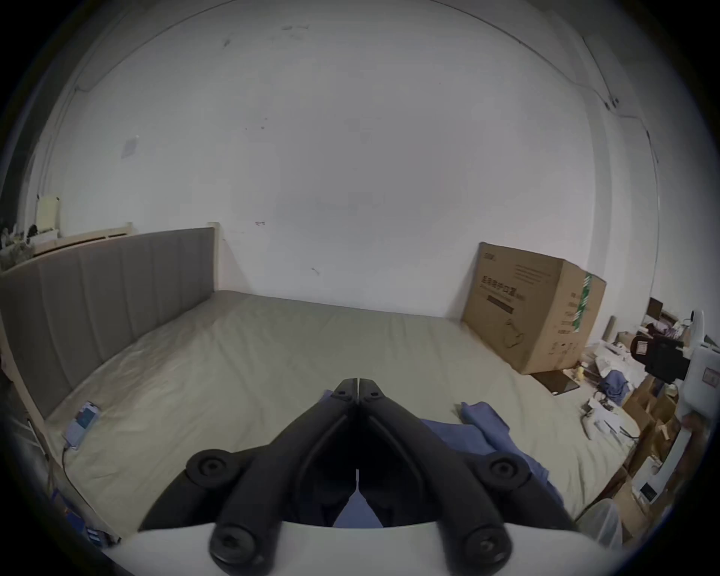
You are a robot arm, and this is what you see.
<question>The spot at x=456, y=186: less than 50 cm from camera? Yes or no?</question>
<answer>no</answer>
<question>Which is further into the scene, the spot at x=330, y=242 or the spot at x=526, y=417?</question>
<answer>the spot at x=330, y=242</answer>
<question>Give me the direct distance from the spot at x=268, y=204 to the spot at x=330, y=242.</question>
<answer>39.3 cm</answer>
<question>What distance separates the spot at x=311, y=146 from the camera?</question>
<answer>93.3 cm</answer>
